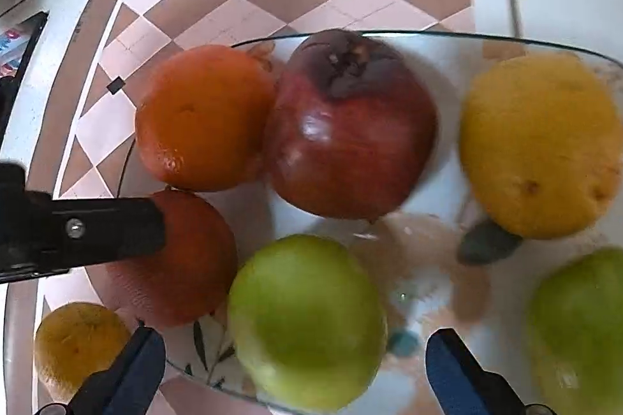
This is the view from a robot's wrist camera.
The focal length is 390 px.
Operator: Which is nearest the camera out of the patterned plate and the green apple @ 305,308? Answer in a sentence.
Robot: Out of the patterned plate and the green apple @ 305,308, closest to the camera is the green apple.
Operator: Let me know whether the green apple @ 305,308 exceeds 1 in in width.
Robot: yes
